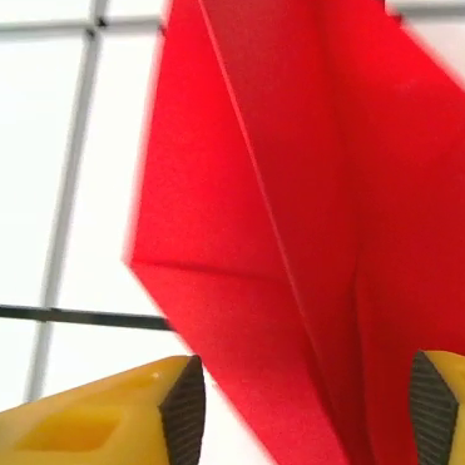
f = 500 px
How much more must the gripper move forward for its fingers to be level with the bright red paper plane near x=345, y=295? 1.5 in
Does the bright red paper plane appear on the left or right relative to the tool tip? right
